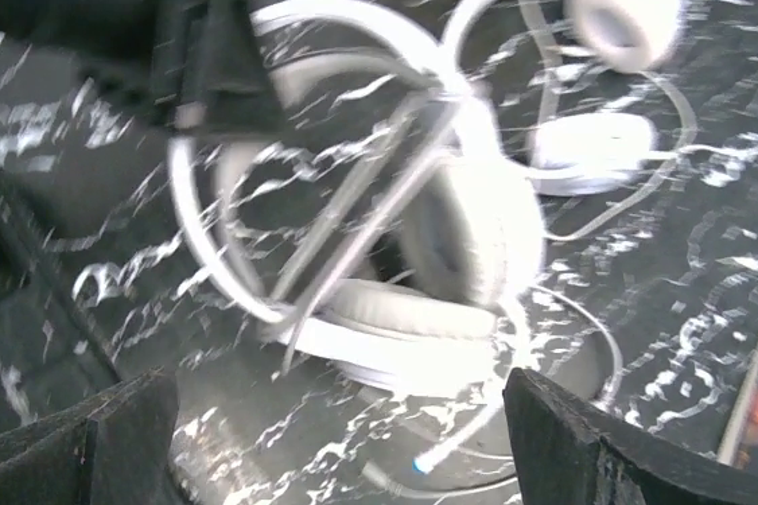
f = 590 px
Distance of the ear cup seen at (383, 309) from the gripper fingertips? Round it. Answer: The gap between the jaw tips and the ear cup seen at (383, 309) is about 17 cm.
Are my finger tips less than 10 cm off from the big white headphones seen at (403, 338)? Answer yes or no. Answer: No.
